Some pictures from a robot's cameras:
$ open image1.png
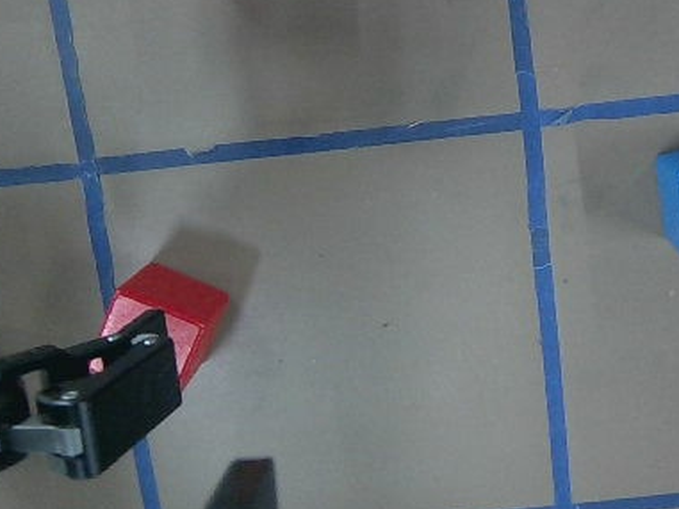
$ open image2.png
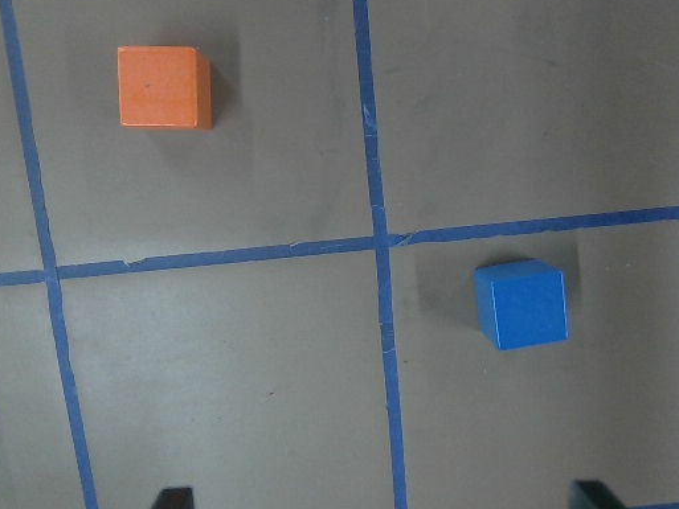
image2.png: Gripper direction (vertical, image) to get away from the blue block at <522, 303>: down.
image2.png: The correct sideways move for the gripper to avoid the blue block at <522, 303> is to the left.
